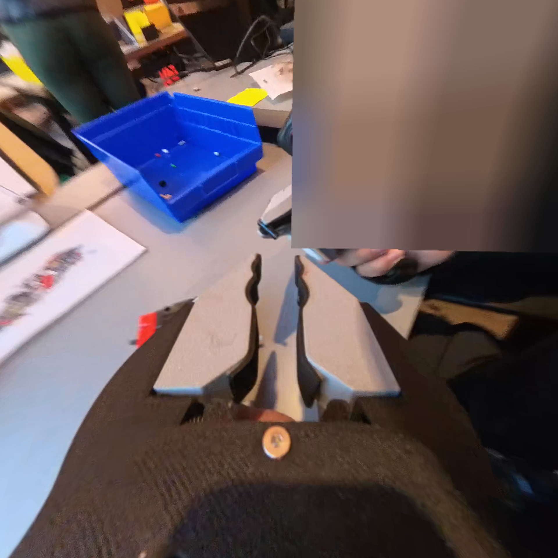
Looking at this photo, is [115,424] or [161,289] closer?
[115,424]

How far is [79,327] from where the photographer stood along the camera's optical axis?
0.300 metres

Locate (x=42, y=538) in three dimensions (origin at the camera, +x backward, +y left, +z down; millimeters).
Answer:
(-41, 41, 45)

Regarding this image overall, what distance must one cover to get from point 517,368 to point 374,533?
0.520 feet

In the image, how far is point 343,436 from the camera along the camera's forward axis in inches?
2.00

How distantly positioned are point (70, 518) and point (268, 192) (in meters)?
0.423

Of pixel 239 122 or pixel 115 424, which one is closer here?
pixel 115 424

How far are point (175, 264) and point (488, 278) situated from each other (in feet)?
1.263

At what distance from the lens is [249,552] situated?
3.7 cm

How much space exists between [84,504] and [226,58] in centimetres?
89.6

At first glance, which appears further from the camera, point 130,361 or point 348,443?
point 130,361

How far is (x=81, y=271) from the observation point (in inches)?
14.12

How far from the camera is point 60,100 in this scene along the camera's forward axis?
3.352 feet

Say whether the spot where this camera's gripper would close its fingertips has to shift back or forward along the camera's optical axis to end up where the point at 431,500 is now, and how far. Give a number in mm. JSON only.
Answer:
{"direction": "back", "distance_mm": 110}

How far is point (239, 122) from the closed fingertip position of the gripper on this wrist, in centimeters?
38.1

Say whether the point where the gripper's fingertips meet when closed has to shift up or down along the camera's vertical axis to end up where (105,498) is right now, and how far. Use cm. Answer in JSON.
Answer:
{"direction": "down", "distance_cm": 5.5}

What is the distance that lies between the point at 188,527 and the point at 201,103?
1.909 ft

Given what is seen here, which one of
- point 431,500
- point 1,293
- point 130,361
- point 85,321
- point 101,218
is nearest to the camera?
point 431,500

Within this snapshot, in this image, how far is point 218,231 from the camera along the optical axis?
0.372 m

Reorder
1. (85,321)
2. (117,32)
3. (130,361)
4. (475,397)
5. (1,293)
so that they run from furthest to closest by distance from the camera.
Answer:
(117,32), (1,293), (85,321), (475,397), (130,361)

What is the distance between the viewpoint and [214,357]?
72mm

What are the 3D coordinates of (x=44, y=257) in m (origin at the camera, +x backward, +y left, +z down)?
(-0.390, 0.390, -0.037)

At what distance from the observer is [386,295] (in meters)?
0.268

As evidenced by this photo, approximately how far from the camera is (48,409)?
244 millimetres

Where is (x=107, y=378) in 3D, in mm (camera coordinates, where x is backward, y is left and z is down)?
(-254, 186, 108)

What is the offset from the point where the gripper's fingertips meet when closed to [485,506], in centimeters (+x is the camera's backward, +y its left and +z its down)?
(10.8, -3.9, 5.8)

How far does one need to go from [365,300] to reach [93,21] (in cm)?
144.4
